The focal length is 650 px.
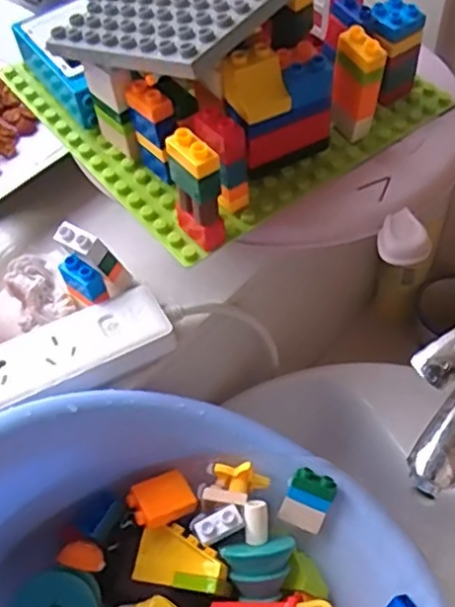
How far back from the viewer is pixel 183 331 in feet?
1.65

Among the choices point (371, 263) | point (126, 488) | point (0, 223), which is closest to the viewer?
point (126, 488)

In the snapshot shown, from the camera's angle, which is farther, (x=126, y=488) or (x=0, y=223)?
(x=0, y=223)

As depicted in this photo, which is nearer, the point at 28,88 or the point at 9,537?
the point at 9,537

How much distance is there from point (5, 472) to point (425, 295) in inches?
19.71

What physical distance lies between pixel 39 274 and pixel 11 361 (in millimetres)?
93

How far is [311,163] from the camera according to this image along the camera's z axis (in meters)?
0.46

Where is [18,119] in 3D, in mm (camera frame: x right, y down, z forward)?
(-201, -176, 668)

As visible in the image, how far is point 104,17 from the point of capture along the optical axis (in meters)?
0.42

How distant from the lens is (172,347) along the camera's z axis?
0.48 m

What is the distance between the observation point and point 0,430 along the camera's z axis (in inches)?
15.30

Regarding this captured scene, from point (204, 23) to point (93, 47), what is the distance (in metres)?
0.07

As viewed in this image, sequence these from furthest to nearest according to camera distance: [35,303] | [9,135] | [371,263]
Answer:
1. [371,263]
2. [9,135]
3. [35,303]

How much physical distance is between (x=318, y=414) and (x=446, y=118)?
27.0 centimetres

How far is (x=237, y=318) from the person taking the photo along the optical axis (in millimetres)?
536

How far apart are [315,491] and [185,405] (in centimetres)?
11.4

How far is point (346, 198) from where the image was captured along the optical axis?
446 millimetres

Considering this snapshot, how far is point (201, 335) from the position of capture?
51.8 centimetres

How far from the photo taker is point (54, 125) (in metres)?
0.50

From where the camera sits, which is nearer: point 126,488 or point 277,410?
point 126,488

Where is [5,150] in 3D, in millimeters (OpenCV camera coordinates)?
(-207, -142, 645)

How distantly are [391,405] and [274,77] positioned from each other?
29.8 cm

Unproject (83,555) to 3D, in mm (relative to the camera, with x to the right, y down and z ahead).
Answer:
(-97, 171, 435)
